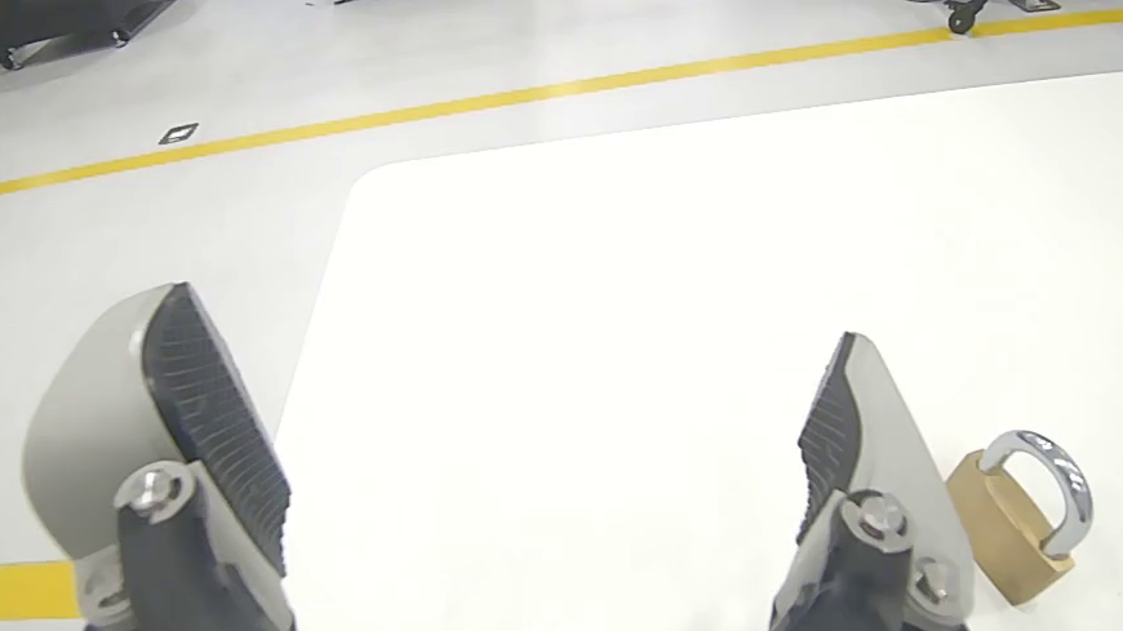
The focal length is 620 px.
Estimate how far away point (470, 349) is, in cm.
32.2
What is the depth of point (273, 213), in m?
1.732
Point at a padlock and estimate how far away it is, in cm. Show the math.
Position in the image: (1019, 550)
Edge pixels: (985, 450), (1066, 572)
Span in pixels = sqrt((1066 - 985)**2 + (572 - 450)**2) = 146 px
True span ~ 4.4 cm
Depth = focal length * true span / span in pixels = 620 * 4.4 / 146 = 18.7 cm
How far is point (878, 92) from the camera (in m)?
1.745
